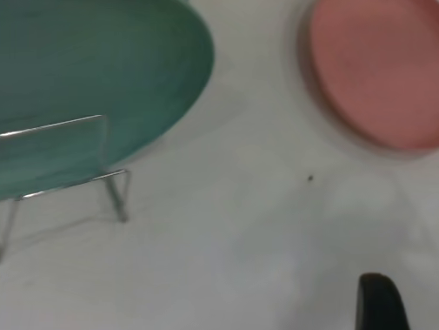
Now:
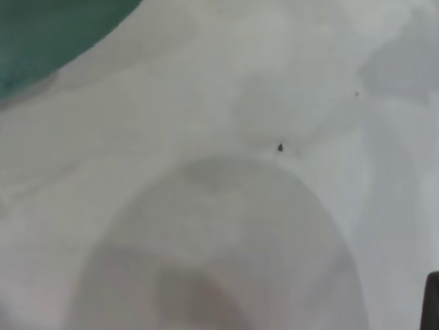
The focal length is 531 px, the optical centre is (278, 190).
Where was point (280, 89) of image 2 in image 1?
[313, 142]
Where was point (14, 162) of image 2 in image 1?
[143, 190]
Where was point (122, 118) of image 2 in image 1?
[205, 164]
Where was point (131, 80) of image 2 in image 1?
[212, 141]
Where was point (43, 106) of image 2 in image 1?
[160, 158]
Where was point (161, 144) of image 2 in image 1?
[230, 180]
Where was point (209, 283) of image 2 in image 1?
[261, 269]
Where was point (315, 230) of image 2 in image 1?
[339, 239]
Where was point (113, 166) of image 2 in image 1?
[200, 193]
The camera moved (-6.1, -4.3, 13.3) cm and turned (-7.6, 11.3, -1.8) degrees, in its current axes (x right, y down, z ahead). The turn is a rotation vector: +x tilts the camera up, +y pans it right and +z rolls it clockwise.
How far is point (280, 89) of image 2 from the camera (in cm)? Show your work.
In image 1: (313, 142)
Lens distortion: small
With the camera's turn undone = (313, 142) rotated by (7.6, -11.3, 1.8) degrees = (210, 68)
Parallax in x = 210 − 280 = -70 px
Pixels from centre = 210 − 278 = -68 px
Depth = (focal length × move right − pixels from centre × move ahead) ÷ parallax = (531 × (-6.1) − (-68) × 13.3) ÷ (-70) = (-3239.1 − (-904.4)) ÷ (-70) = -2334.7 ÷ (-70) = 33.4 cm
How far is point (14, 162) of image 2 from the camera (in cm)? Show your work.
In image 1: (143, 190)
Lens distortion: small
With the camera's turn undone = (143, 190) rotated by (7.6, -11.3, 1.8) degrees = (23, 110)
Parallax in y = 110 − 162 = -52 px
Pixels from centre = 110 − 190 = -80 px
Depth = (focal length × move down − pixels from centre × move ahead) ÷ parallax = (531 × (-4.3) − (-80) × 13.3) ÷ (-52) = (-2283.3 − (-1064)) ÷ (-52) = -1219.3 ÷ (-52) = 23.4 cm
